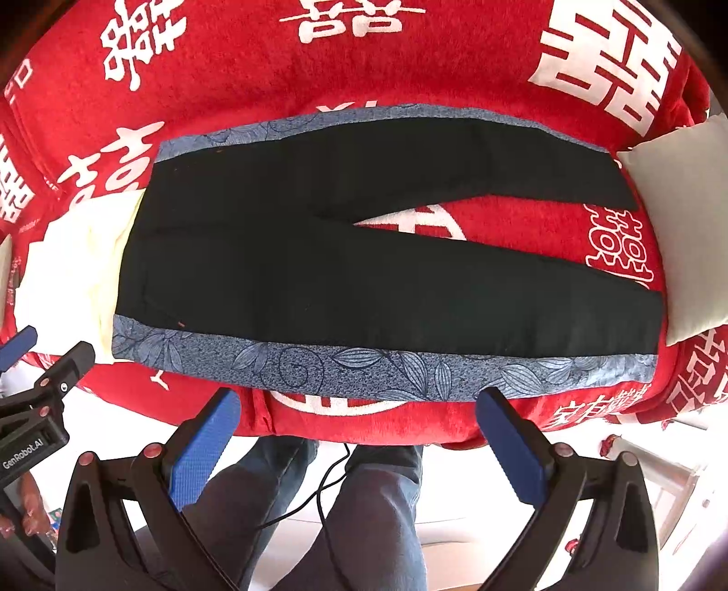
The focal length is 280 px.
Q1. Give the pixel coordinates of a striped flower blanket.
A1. No striped flower blanket in view.

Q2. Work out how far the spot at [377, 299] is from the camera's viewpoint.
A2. 27.3 cm.

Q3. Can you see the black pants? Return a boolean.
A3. True

